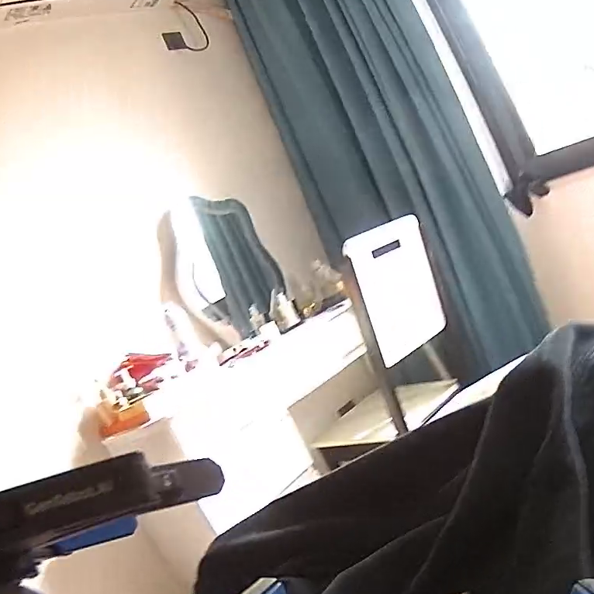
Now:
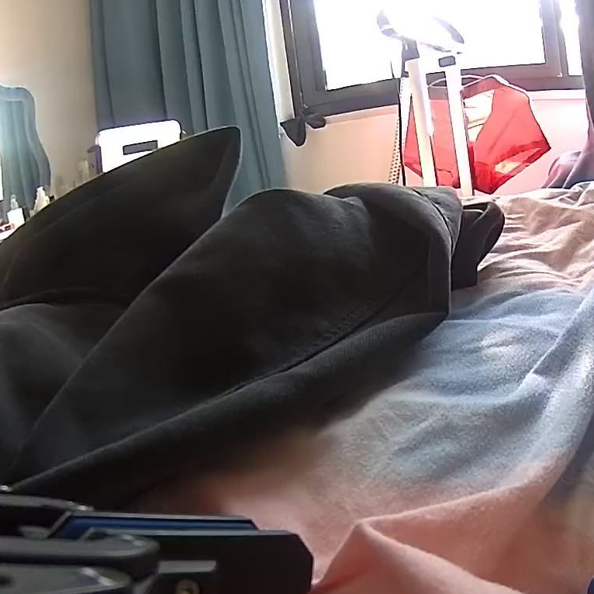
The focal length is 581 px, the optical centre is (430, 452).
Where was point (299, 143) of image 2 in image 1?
[528, 213]
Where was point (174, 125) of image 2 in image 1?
[411, 220]
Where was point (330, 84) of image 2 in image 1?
[539, 149]
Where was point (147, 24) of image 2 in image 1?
[337, 116]
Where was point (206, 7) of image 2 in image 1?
[394, 92]
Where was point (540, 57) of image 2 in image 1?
out of view
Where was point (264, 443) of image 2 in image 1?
out of view
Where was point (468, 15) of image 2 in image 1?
out of view
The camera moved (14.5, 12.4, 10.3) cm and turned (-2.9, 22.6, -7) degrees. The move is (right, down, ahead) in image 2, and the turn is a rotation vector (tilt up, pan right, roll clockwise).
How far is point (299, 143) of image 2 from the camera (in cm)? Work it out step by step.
Match in image 1: (528, 213)
Lens distortion: too large to triangulate
Estimated depth ≈ 168.6 cm
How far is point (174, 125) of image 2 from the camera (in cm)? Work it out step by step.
Match in image 1: (411, 220)
Lens distortion: too large to triangulate
Estimated depth ≈ 130.1 cm
